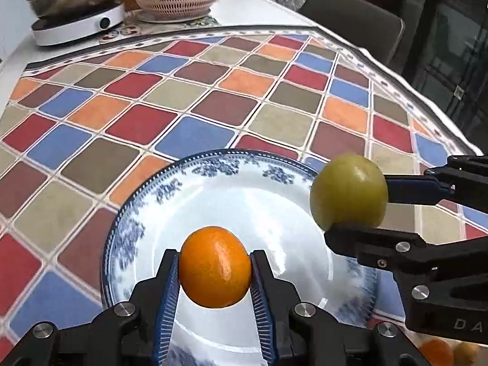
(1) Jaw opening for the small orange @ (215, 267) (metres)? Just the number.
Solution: 0.029
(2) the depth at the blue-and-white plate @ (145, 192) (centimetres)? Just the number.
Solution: 24.0
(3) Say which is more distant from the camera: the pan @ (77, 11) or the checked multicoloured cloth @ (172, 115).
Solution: pan
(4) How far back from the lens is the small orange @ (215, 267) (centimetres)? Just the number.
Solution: 10.2
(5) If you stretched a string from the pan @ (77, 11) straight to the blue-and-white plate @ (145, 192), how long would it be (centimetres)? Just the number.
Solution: 53.9
